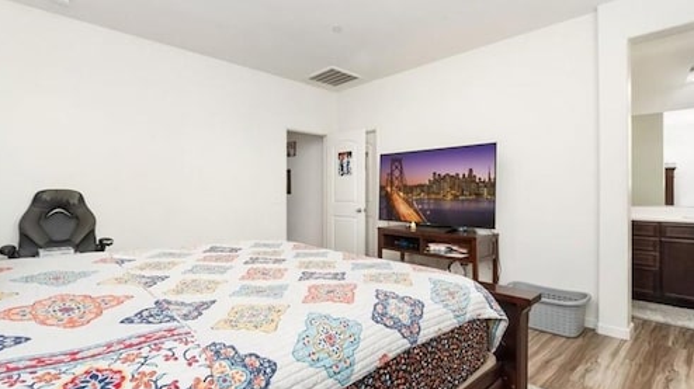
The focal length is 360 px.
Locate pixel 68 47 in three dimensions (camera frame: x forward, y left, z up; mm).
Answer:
(3036, 2320, 1227)

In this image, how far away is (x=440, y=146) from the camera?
3992 millimetres

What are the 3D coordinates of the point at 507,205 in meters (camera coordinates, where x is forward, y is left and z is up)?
(3.47, -1.55, -0.11)

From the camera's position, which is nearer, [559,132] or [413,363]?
[413,363]

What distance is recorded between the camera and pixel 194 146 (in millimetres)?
3785

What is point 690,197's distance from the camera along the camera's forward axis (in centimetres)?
366

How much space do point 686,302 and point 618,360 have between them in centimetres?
157

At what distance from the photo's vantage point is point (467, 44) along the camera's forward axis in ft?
11.7

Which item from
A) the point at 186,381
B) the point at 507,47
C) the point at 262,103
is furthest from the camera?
the point at 262,103

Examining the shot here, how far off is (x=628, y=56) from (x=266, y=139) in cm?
356

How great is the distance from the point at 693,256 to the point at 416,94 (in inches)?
119

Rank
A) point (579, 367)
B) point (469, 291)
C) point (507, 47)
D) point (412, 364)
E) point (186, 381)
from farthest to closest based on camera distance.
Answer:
point (507, 47) > point (579, 367) > point (469, 291) > point (412, 364) > point (186, 381)

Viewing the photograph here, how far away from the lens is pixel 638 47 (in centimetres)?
342

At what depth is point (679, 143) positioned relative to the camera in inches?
146

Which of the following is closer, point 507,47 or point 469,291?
point 469,291

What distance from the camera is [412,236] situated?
373 cm

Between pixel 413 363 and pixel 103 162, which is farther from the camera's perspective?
pixel 103 162

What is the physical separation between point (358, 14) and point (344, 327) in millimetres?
2732

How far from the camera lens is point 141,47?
135 inches

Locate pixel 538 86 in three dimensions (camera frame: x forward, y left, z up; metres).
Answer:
(3.26, -1.73, 0.98)

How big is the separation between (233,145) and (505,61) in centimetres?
295

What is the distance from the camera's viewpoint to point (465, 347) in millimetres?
1281

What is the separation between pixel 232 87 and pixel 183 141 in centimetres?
85
